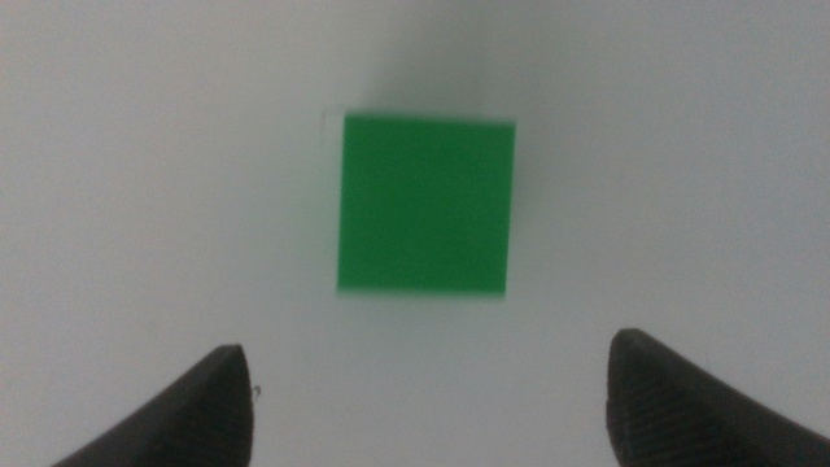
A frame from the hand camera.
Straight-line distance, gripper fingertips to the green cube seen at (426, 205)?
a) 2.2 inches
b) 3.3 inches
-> a
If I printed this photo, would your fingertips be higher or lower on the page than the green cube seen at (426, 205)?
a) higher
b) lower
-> b
